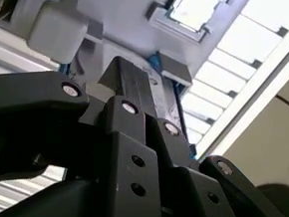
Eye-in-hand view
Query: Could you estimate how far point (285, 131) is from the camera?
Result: 1497 millimetres.
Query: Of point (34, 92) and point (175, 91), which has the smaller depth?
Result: Point (34, 92).
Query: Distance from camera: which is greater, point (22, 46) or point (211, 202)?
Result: Point (22, 46).
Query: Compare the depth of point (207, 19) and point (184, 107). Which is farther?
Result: Point (184, 107).
